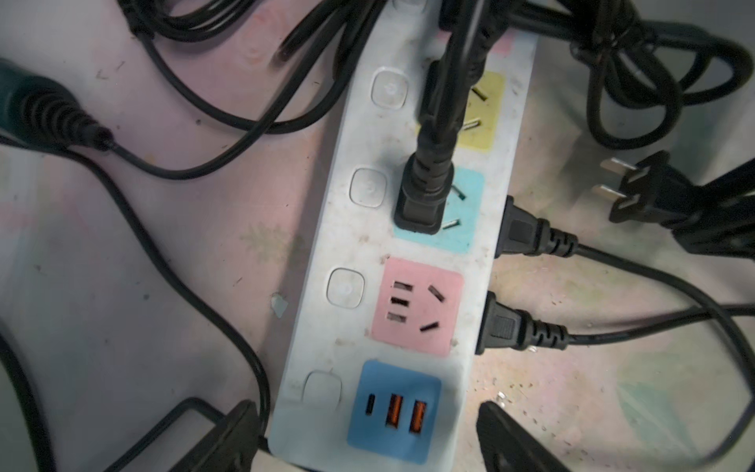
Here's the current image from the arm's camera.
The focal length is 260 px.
Measuring each object's horizontal distance from the right edge of the image, which is closer, the teal socket at (x=466, y=228) or the single white power strip?
[A] the teal socket [B] the single white power strip
=> A
If the robot pushed the teal socket at (x=466, y=228) sideways toward the single white power strip, would it push to the right or left, as seen by the camera?
[A] left [B] right
=> A
